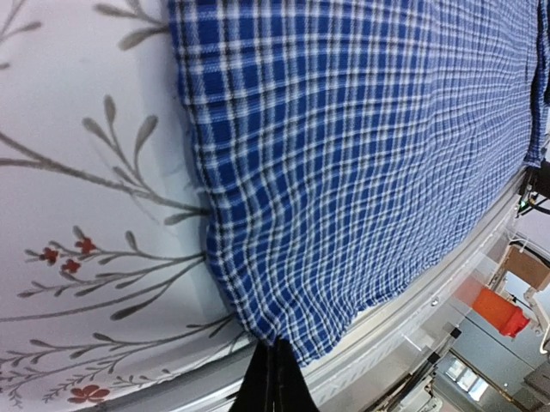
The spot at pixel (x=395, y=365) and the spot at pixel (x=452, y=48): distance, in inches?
14.5 inches
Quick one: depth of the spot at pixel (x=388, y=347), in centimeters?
22.9 centimeters
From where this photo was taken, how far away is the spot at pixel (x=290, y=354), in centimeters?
7.9 centimeters
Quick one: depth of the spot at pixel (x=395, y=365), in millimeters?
319 millimeters
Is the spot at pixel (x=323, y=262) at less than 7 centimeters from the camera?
No
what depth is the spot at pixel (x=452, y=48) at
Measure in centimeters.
9.1 centimeters
